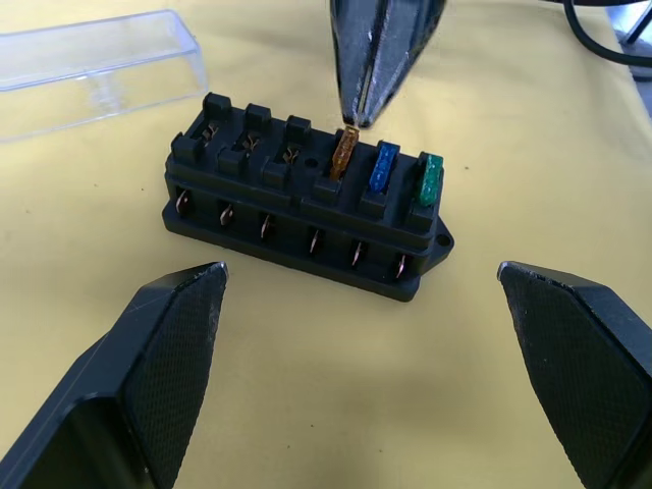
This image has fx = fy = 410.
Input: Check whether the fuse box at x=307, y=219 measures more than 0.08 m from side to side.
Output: No
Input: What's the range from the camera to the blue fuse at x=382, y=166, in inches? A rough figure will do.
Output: Looks like 5 in.
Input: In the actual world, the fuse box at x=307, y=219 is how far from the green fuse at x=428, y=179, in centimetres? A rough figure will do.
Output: About 4 cm apart.
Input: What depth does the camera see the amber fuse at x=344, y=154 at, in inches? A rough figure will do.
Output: The depth is 5 in.
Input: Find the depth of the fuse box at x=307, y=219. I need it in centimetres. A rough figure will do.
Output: The camera is 13 cm from the fuse box at x=307, y=219.
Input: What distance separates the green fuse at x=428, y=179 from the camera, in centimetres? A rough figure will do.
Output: It's 13 cm away.
